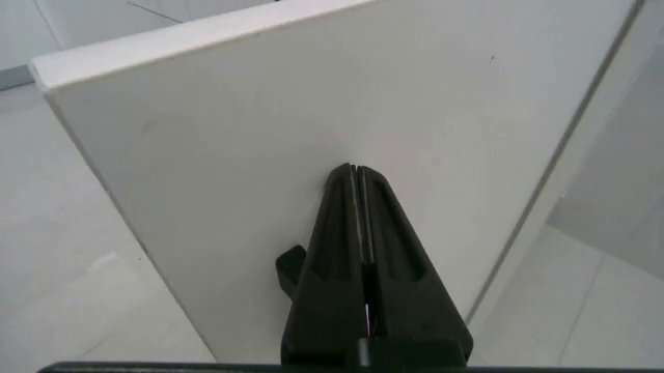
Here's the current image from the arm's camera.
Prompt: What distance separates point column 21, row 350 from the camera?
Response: 77 cm.

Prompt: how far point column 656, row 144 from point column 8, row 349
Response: 153 cm.

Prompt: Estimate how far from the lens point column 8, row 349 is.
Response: 77 cm.

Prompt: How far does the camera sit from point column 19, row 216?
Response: 111 cm.

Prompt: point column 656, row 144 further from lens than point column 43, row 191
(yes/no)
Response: No.

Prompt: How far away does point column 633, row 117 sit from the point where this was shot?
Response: 72 cm.

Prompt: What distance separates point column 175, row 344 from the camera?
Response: 77 cm.

